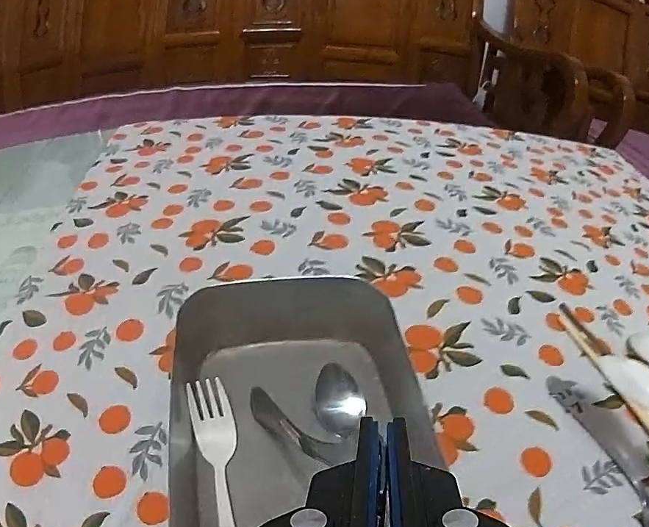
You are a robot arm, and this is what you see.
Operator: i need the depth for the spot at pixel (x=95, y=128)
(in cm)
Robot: 91.5
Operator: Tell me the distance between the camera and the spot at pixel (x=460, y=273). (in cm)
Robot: 37.0
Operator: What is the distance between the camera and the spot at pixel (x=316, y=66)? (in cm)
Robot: 118.5
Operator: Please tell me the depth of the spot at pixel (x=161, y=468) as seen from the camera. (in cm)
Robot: 22.2
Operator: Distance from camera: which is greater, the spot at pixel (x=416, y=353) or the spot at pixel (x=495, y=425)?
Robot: spot at pixel (x=416, y=353)
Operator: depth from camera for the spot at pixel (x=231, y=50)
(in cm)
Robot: 114.5
